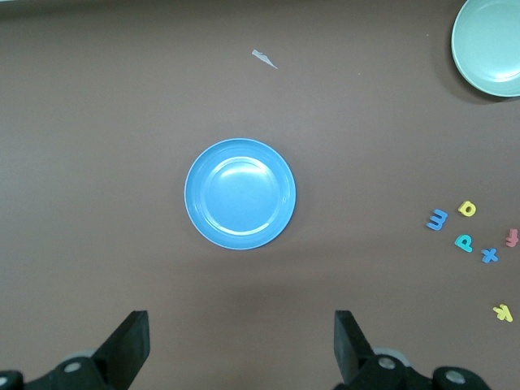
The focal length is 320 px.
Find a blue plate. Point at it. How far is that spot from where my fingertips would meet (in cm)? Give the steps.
Where the fingertips would meet: pixel (242, 317), depth ≈ 16.4 cm
Blue plate: pixel (239, 188), depth ≈ 57.5 cm
Ahead = object depth − fingertip depth = 57.5 − 16.4 = 41.1 cm
Right of the fingertips ≈ -3.2 cm
Down from the fingertips ≈ -8.0 cm
Total distance = √(ahead² + right² + down²) = √(41.1² + (-3.2)² + (-8.0)²) = 42.0 cm
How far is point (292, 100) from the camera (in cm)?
57.2
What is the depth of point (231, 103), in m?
0.57
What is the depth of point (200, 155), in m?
0.56
